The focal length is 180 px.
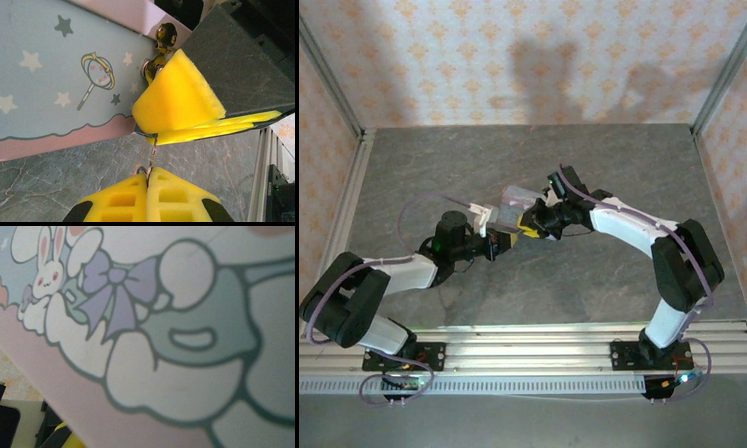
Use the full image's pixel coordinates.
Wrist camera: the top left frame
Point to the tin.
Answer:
(55, 92)

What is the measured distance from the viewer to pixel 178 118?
80 mm

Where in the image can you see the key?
(154, 149)

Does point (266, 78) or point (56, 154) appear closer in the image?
point (266, 78)

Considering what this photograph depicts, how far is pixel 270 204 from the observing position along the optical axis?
351 mm

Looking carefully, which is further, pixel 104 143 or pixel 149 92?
pixel 104 143

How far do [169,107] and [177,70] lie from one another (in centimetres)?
1.7

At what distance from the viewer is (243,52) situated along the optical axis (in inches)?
3.09

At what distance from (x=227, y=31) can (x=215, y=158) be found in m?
0.28

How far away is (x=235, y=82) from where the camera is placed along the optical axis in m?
0.07

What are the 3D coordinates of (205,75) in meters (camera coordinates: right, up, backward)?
(0.025, 0.015, -0.076)

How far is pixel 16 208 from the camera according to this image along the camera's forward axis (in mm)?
132

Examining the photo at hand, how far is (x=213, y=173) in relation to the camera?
0.989 ft

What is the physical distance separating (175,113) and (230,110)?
2.2cm

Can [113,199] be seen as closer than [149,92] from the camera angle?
Yes

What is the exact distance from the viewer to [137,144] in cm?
23.3

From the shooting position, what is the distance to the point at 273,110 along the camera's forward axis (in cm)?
7.6

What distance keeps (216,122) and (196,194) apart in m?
0.03

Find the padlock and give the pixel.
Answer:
(138, 130)

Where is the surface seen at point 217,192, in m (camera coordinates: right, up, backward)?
(0.112, -0.127, -0.281)
